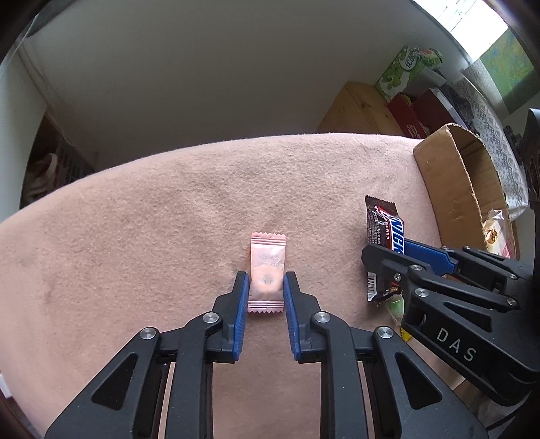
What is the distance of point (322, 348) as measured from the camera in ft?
0.215

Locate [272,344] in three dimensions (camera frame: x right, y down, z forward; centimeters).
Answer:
(0.4, 7.7, 11.8)

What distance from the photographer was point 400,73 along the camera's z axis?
0.466 metres

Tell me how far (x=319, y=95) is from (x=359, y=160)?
2.112 feet

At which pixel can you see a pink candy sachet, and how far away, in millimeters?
(268,250), 126 millimeters

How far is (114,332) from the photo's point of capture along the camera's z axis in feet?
0.325

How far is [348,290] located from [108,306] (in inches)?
6.63

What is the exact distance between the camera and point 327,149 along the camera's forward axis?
0.526 feet

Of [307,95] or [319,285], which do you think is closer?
[319,285]

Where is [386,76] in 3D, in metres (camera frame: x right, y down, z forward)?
(0.451, -0.556, 0.528)

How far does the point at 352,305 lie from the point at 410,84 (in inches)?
30.34

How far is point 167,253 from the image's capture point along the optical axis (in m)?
0.120

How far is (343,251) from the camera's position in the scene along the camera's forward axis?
14.1cm

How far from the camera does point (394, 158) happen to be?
0.578 ft

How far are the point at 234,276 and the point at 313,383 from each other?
99 mm

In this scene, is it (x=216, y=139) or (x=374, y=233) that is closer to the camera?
(x=374, y=233)

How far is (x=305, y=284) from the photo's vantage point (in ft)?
0.431

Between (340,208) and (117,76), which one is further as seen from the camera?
(117,76)
